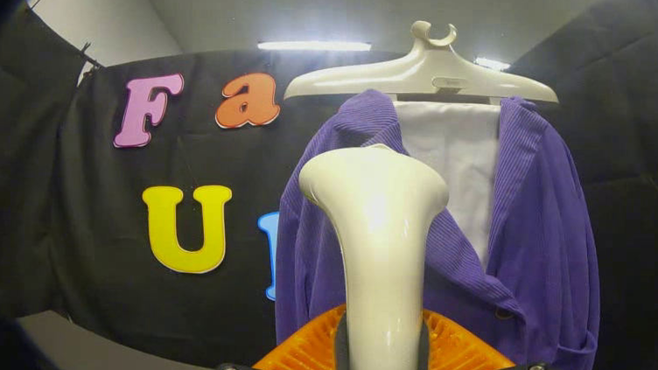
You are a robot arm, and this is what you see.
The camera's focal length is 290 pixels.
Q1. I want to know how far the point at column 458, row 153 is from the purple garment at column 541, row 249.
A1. Approximately 0.153 m.

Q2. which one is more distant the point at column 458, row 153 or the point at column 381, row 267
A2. Probably the point at column 458, row 153.

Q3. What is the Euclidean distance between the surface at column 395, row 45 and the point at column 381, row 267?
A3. Around 3.118 m, point to point.

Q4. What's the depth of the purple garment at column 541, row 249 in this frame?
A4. Around 0.231 m.

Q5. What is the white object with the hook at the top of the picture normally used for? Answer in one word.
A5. Hanging

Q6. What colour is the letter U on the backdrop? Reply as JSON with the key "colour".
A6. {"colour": "yellow"}

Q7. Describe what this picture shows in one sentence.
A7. A purple ribbed jacket hangs on a white hanger in front of a black backdrop with colourful letters, with a smooth white object and orange gripper parts in the foreground.

